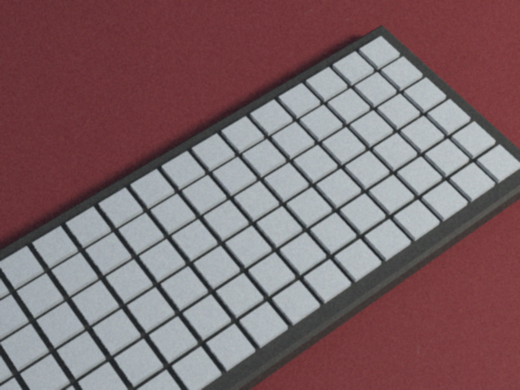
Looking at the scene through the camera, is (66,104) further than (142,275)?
Yes

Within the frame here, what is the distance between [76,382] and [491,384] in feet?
0.627

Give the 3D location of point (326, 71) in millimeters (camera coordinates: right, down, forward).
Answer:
(37, -68, 524)

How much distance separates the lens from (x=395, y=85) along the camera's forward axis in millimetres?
521

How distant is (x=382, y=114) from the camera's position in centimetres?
51.0

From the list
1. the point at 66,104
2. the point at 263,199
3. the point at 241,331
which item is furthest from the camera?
the point at 66,104

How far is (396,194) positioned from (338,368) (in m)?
0.094

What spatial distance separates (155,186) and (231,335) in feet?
0.301

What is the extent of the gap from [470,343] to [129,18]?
0.277 meters

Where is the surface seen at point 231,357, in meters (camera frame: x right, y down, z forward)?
(-0.013, 0.074, 0.432)

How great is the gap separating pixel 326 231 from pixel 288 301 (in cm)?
4.3

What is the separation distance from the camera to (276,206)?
1.574 feet

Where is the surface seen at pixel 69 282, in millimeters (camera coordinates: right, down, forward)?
(-91, 42, 454)

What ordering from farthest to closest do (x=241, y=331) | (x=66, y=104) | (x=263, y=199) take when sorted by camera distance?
(x=66, y=104) > (x=263, y=199) > (x=241, y=331)

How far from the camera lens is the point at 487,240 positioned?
1.589 ft

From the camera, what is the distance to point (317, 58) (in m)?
0.551

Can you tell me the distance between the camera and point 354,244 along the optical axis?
1.522 ft

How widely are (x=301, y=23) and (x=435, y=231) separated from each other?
166 millimetres

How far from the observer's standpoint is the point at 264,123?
505mm

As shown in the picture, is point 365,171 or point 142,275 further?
point 365,171

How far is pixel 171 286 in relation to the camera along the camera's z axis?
1.484 feet

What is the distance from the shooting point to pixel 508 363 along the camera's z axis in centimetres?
44.8
